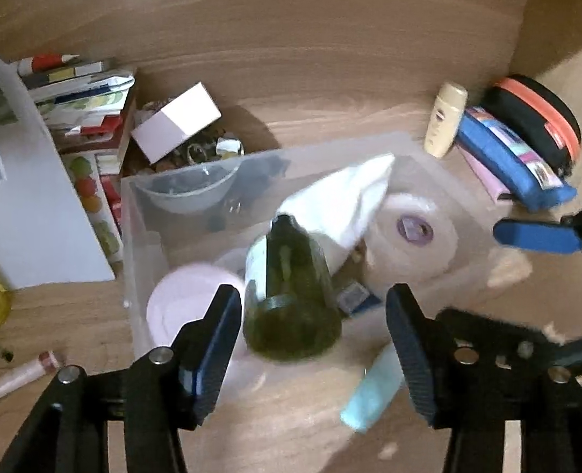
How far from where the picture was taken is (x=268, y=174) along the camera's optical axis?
26.8cm

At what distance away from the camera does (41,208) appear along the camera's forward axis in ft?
0.600

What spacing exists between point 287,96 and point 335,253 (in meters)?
0.207

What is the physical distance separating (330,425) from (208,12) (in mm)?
337

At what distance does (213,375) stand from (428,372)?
5.6 cm

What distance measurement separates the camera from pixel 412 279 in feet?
0.661

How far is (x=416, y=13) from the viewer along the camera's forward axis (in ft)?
0.938

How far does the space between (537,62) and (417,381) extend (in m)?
0.475

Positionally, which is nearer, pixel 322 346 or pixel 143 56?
pixel 322 346

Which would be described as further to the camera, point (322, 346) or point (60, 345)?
point (60, 345)

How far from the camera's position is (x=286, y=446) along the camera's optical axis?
17.5 centimetres

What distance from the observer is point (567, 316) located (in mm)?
231

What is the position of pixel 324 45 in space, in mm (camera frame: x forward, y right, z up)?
(294, 32, 193)

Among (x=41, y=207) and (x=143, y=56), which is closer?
(x=41, y=207)

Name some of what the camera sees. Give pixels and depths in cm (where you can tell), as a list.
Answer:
- clear plastic bin (137,248)
- dark green pump bottle (291,291): 12.7 cm

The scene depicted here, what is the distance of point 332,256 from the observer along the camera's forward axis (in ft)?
0.643

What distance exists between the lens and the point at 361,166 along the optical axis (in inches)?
8.23

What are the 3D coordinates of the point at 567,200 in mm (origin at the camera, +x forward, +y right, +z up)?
(299, 340, 37)
